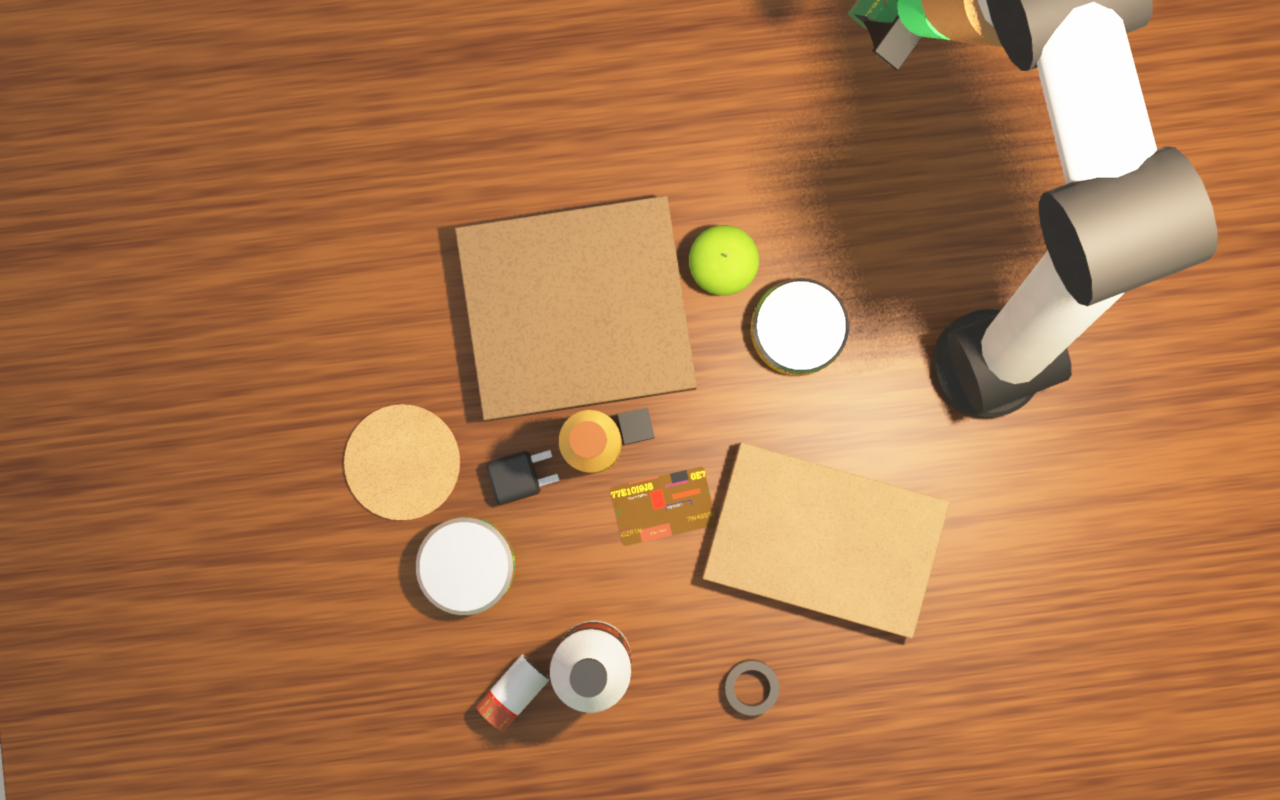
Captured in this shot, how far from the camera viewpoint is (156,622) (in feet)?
4.990

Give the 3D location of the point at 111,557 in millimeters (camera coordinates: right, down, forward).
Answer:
(-471, 140, 1524)

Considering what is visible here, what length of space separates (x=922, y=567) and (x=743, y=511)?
0.536 ft

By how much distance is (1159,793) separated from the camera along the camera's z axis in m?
1.513

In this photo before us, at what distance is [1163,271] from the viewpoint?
1.005 m

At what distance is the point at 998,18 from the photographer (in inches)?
42.58

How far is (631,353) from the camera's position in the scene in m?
1.499

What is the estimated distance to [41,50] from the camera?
1.548 metres

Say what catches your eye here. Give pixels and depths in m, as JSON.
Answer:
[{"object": "charger", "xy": [517, 476], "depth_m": 1.505}, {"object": "card", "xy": [663, 506], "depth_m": 1.526}]

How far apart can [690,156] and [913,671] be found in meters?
0.502

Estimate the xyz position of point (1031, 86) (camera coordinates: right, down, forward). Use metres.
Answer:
(0.354, -0.284, 1.547)

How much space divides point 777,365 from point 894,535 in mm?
180

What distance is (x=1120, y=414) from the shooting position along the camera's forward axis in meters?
1.531

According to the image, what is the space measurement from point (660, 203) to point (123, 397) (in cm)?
51.1

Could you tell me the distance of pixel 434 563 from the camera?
4.884 feet
